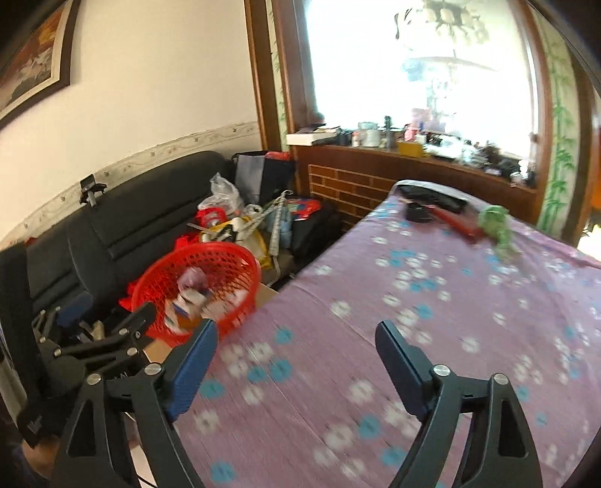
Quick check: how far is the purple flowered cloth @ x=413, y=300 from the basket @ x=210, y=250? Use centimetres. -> 33.9
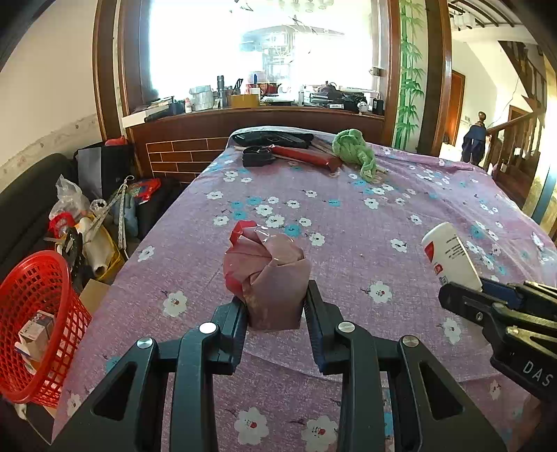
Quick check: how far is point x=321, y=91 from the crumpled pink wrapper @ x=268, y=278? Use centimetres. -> 85.5
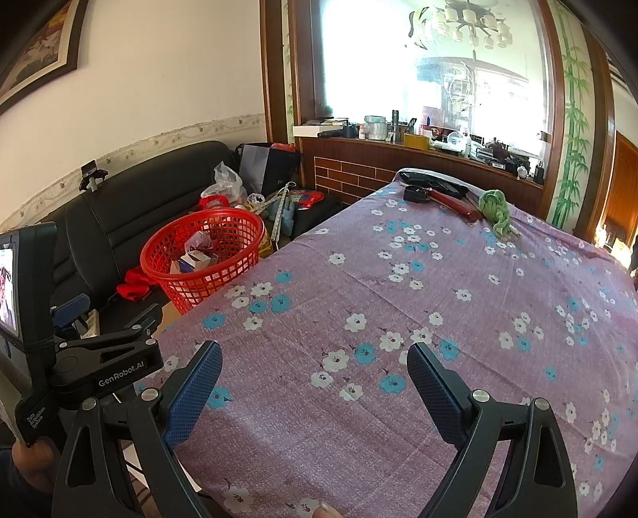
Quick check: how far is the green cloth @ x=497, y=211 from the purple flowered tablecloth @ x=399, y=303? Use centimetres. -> 39.9
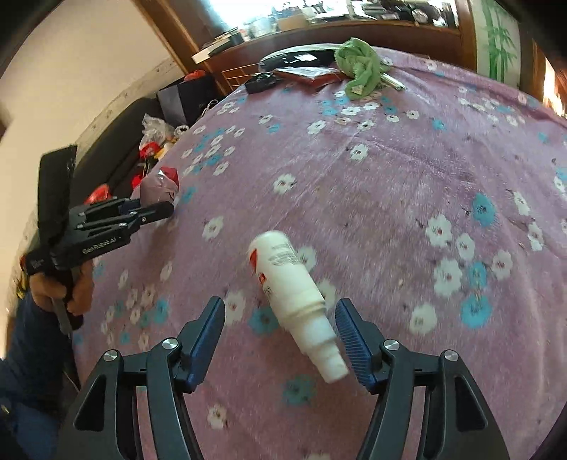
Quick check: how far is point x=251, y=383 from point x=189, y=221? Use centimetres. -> 17.7
